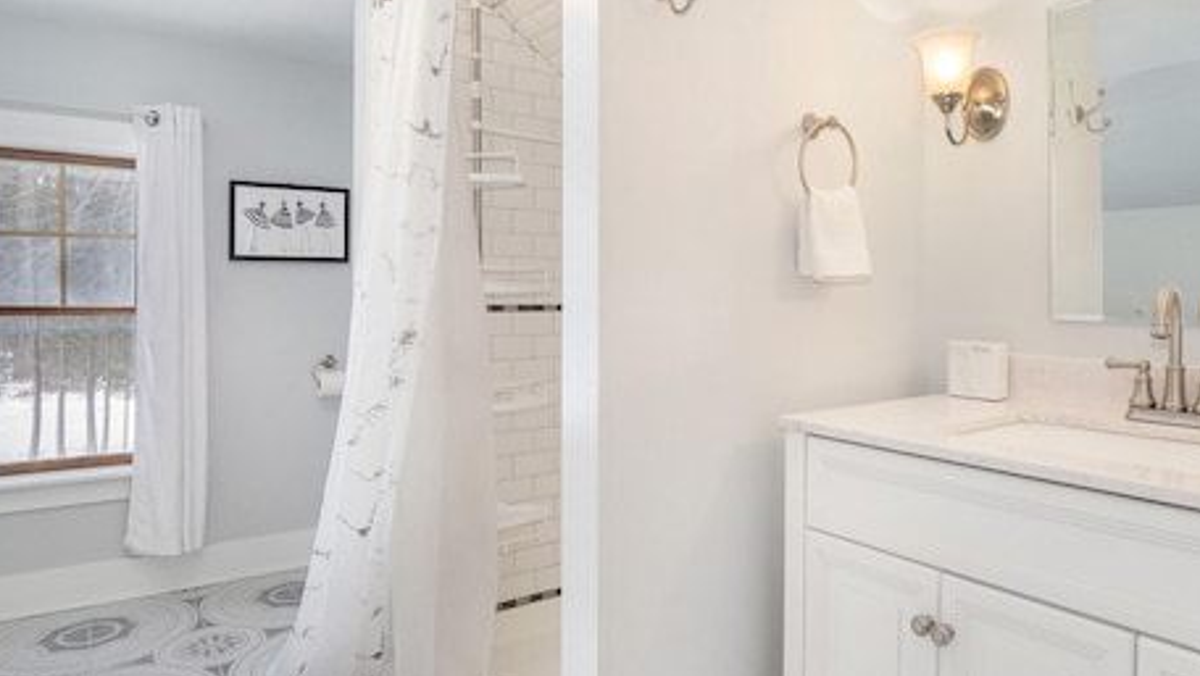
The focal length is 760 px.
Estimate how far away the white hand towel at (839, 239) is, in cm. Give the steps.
Edge pixels: (834, 187), (834, 282)
Real size: about 21.4 cm
Size in pixels = 282 - 187 = 95 px
Distance from the camera = focal length * real size / size in pixels = 760 * 21.4 / 95 = 171.2 cm
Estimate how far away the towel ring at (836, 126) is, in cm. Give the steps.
Edge pixels: (808, 112), (808, 191)
Real size: about 18.4 cm
Size in pixels = 191 - 112 = 79 px
Distance from the camera = focal length * real size / size in pixels = 760 * 18.4 / 79 = 177.0 cm
